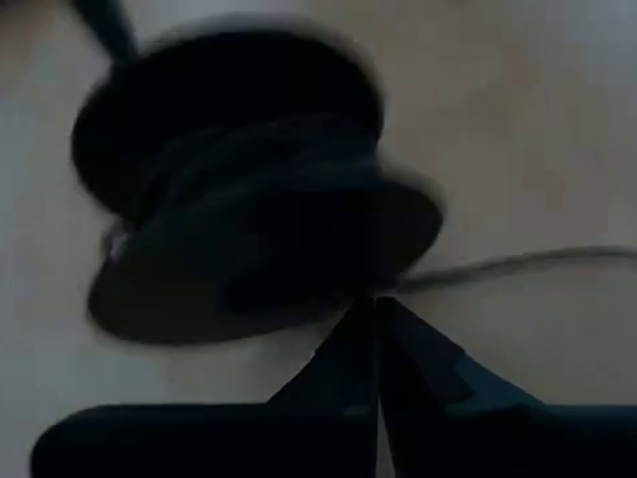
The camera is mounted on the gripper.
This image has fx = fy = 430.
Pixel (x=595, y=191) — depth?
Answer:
11.2 cm
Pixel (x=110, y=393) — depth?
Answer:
12.8 cm
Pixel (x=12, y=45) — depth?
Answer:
20.2 cm
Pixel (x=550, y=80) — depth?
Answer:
12.8 cm
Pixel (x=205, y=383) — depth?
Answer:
12.1 cm
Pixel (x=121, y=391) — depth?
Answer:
12.7 cm
